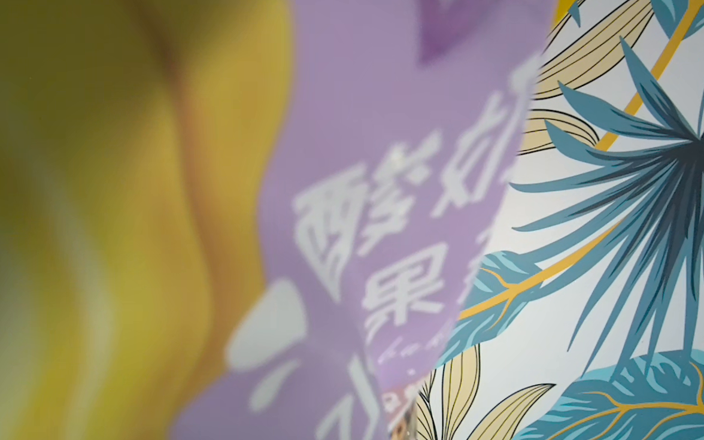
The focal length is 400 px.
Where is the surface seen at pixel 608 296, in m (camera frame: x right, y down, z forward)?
(0.359, 0.103, 0.617)

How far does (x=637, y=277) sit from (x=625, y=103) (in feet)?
0.734

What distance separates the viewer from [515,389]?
630 millimetres

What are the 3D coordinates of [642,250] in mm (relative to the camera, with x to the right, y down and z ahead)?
(396, 42, 610)

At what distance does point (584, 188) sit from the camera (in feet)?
1.944

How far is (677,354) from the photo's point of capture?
2.085ft

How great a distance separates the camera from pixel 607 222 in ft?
1.974

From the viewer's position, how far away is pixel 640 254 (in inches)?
24.03

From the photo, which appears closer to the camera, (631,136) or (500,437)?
(631,136)

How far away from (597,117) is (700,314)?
0.308m

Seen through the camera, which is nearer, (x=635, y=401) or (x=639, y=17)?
(x=639, y=17)

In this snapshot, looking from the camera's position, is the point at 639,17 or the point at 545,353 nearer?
the point at 639,17

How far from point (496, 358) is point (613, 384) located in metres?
0.177

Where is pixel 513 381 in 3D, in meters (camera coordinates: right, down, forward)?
(0.239, 0.228, 0.628)

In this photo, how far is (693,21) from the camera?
57.0 centimetres

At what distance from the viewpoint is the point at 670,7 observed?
1.856ft

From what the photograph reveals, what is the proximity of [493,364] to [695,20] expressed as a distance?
48.4cm

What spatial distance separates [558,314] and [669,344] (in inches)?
6.49

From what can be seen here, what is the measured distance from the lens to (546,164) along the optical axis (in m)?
0.585

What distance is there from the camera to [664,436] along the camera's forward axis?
65.4 centimetres

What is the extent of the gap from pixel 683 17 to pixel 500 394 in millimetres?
519
